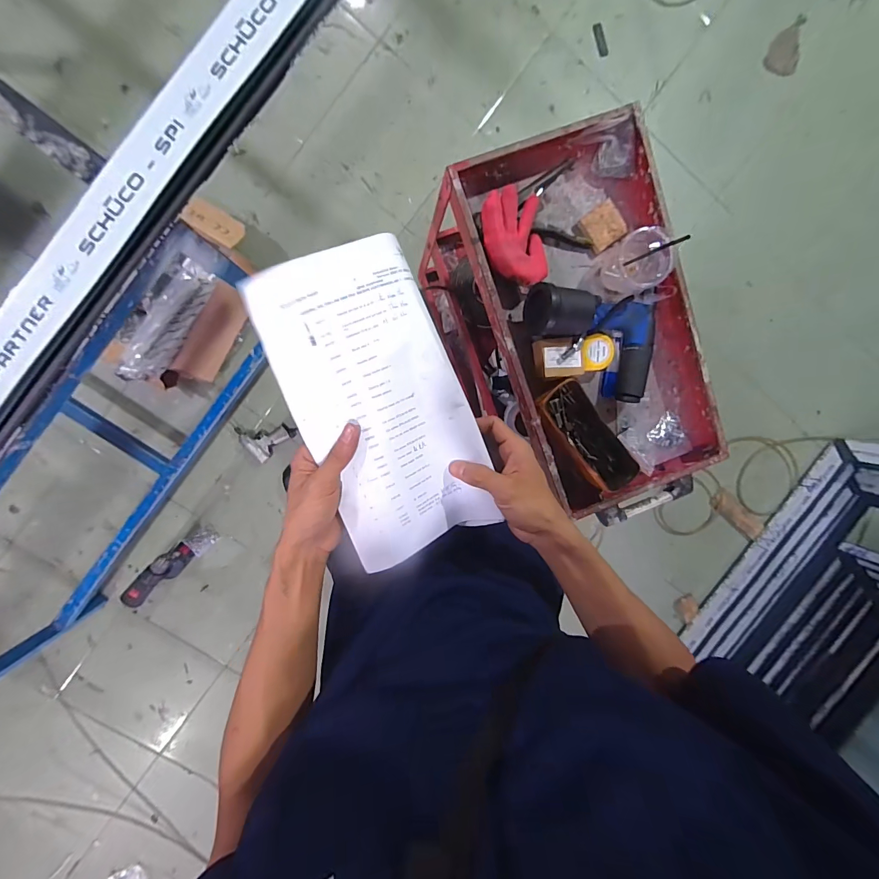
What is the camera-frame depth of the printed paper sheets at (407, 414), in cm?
38.1
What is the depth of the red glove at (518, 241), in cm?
69.4
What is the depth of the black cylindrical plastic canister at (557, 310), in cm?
69.8
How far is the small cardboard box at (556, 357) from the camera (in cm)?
72.5
